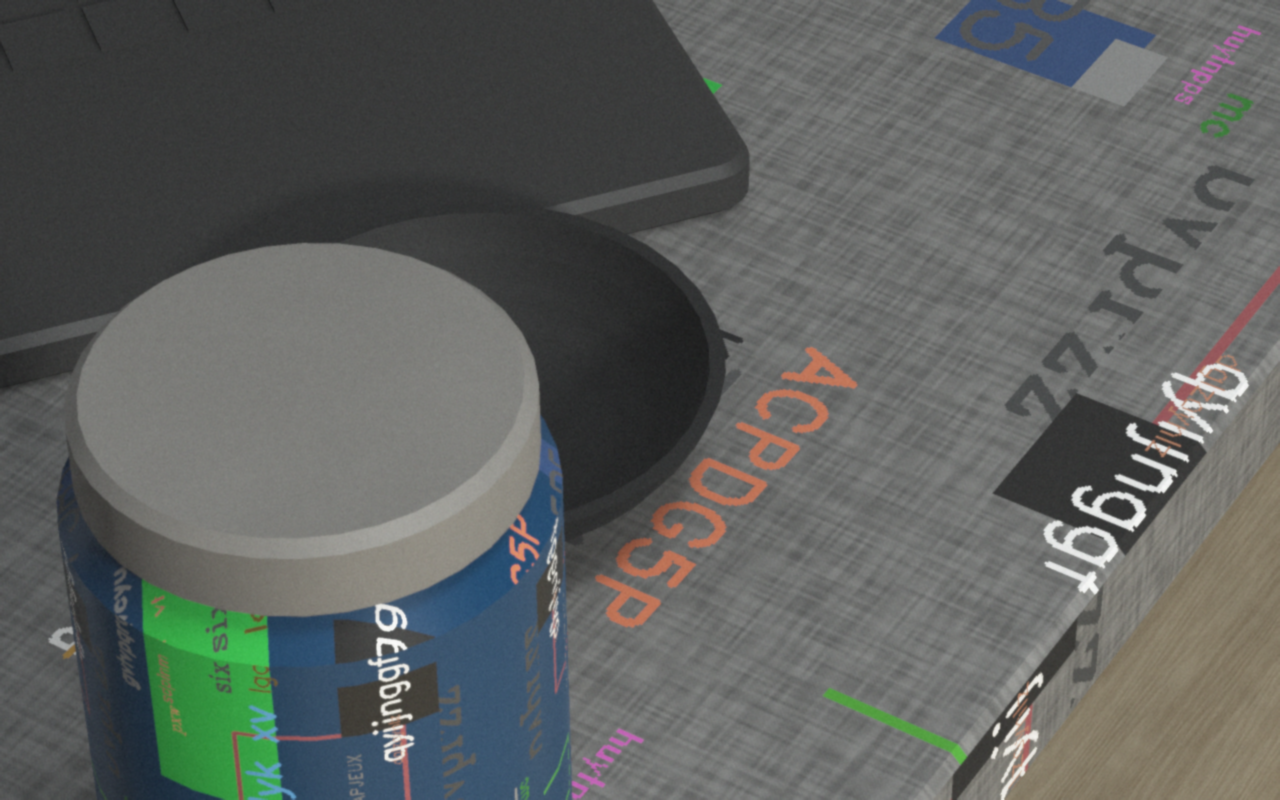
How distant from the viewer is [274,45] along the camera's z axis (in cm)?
86.0

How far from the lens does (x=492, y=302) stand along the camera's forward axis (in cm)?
59.9

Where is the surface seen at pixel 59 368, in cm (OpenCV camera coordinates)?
(-11.3, -0.6, 79.7)

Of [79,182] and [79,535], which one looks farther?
[79,182]

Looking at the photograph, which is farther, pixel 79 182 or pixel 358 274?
pixel 79 182

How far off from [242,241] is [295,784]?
243 mm

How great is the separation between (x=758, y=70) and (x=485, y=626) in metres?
0.313

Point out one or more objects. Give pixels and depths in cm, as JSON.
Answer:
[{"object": "jar", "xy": [316, 538], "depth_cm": 56.0}]

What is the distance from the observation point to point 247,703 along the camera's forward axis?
0.576m

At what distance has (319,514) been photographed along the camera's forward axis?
22.19 inches

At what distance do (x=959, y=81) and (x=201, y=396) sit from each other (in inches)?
12.64

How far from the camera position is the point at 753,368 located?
0.799 m

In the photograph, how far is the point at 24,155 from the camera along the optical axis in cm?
83.3

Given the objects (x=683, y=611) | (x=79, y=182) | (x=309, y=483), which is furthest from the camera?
(x=79, y=182)

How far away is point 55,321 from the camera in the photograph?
793mm

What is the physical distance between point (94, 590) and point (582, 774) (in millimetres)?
158

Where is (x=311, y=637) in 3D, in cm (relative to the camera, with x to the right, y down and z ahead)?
(-4.6, 3.3, 57.0)

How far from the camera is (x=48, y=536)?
76.5cm
